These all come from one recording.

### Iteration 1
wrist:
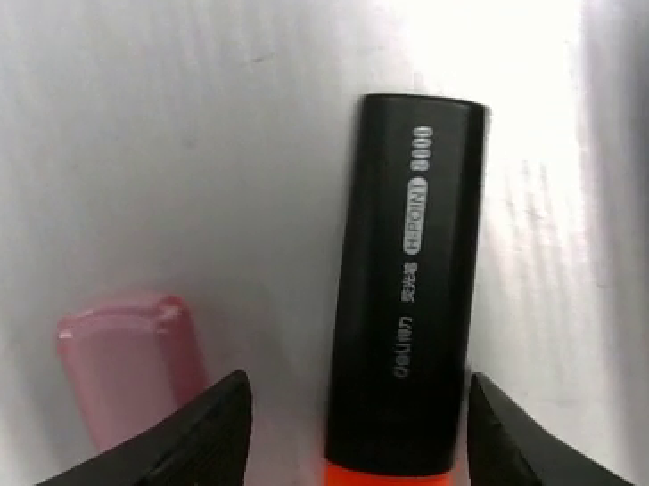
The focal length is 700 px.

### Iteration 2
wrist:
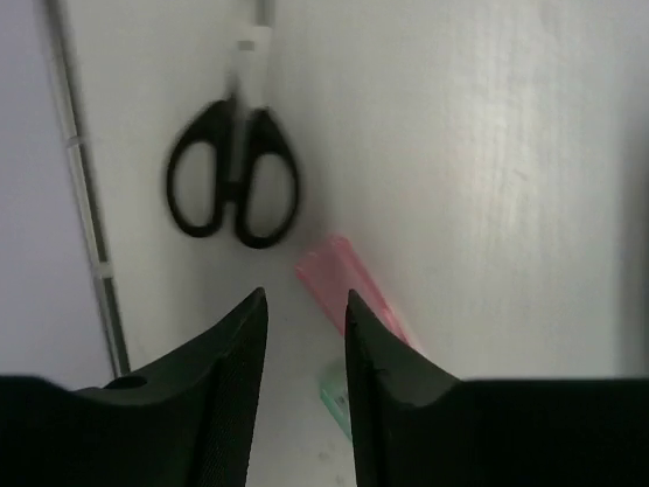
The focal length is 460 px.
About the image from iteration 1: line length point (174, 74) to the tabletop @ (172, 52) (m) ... 0.004
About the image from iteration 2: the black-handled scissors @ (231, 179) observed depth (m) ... 0.207
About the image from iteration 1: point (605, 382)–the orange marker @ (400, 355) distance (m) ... 0.048
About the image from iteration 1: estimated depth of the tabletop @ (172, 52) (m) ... 0.138
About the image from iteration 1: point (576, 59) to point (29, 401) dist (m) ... 0.133
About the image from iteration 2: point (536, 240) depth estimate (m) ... 0.198
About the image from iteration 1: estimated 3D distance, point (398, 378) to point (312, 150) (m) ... 0.048
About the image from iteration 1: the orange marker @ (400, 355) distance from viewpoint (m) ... 0.133
